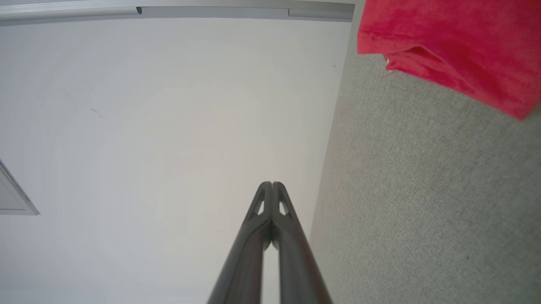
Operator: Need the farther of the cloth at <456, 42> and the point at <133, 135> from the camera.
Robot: The point at <133, 135>, it's more distant.
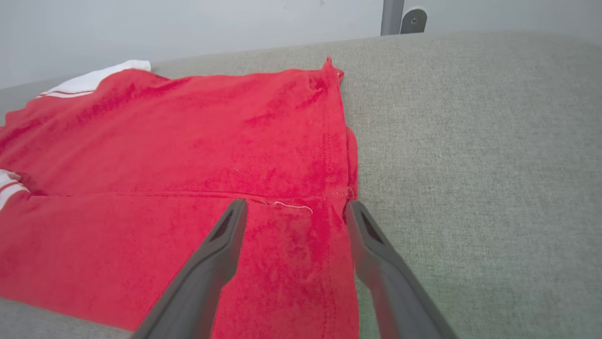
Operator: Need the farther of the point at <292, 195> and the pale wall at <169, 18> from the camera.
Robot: The pale wall at <169, 18>, it's more distant.
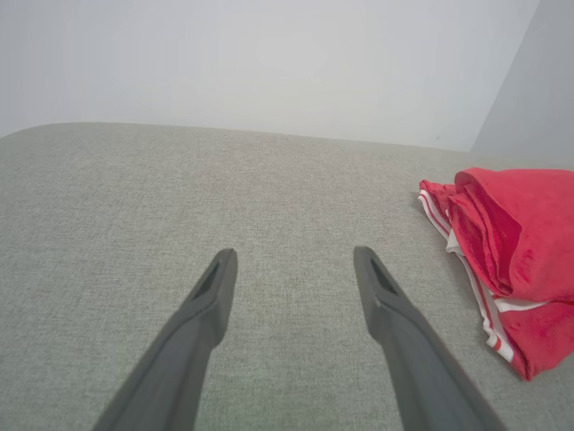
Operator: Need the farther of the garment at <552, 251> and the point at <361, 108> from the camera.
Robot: The point at <361, 108>, it's more distant.
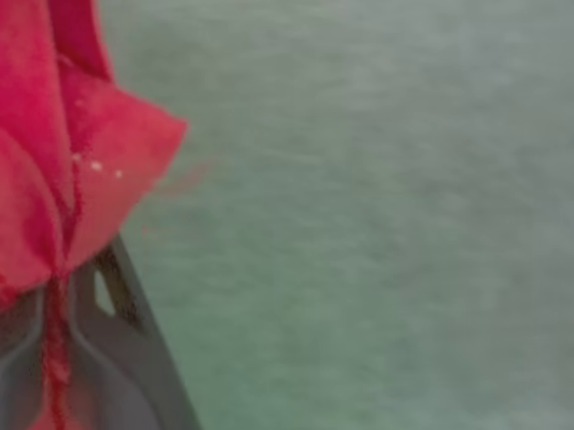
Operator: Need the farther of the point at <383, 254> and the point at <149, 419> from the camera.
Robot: The point at <383, 254>, it's more distant.
